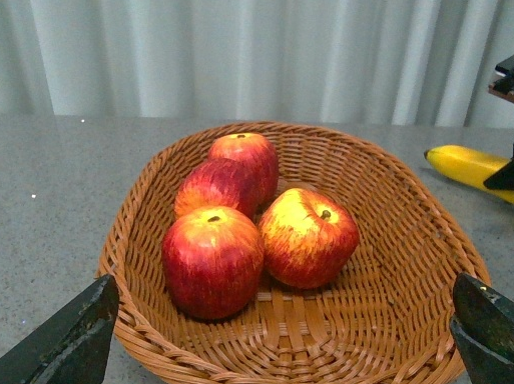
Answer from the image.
Is the apple basket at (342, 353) found on the right side of the jaws from the camera's view?
Yep
vertical offset of the apple basket from the tool axis in the tool frame? Tell me briefly.
13.4 centimetres down in the wrist view.
How far is the red-and-yellow apple at (213, 246) from where the fingertips are? Tell me briefly.
13.9 centimetres in a straight line.
